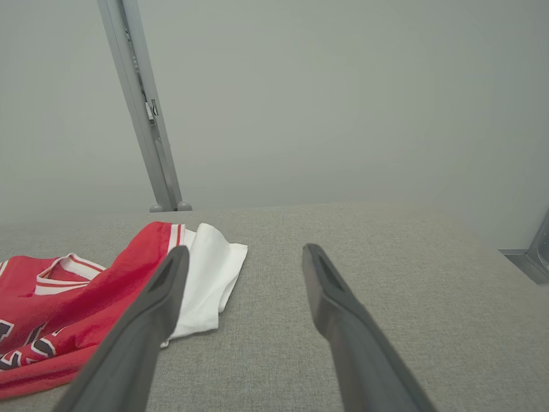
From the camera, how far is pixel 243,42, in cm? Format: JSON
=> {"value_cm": 59.0}
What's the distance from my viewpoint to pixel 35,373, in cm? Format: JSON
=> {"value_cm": 18.5}
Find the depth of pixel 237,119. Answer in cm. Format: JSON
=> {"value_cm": 66.1}
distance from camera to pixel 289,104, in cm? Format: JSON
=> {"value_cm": 64.7}
